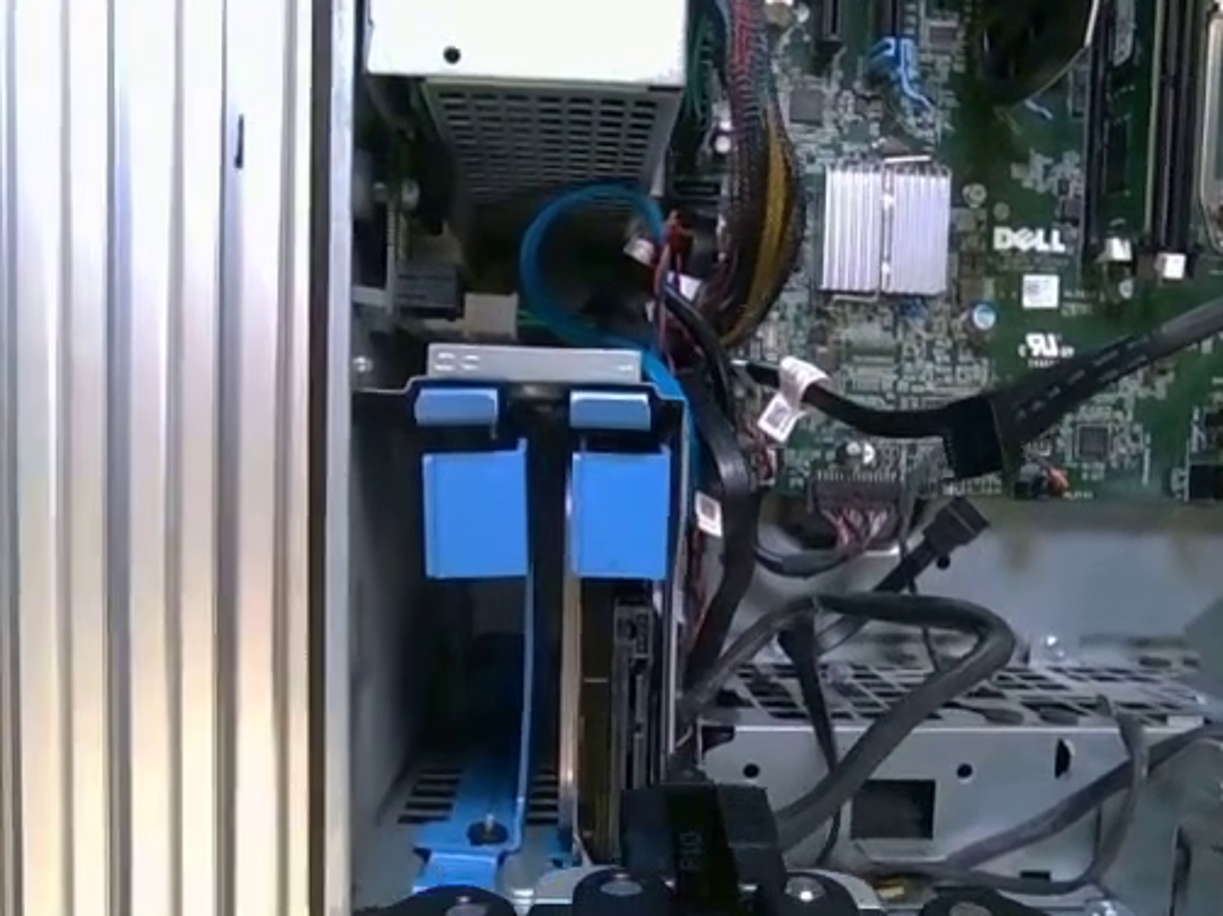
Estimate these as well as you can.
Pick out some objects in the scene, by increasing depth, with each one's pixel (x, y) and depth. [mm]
- black cable: [729, 478], 233 mm
- black cable: [1131, 727], 234 mm
- blue cable: [544, 308], 257 mm
- black cable: [722, 376], 261 mm
- black cable: [797, 641], 273 mm
- black cable: [958, 522], 314 mm
- blue cable: [895, 59], 320 mm
- black cable: [905, 581], 327 mm
- silver heatsink: [885, 227], 328 mm
- black cable: [800, 563], 336 mm

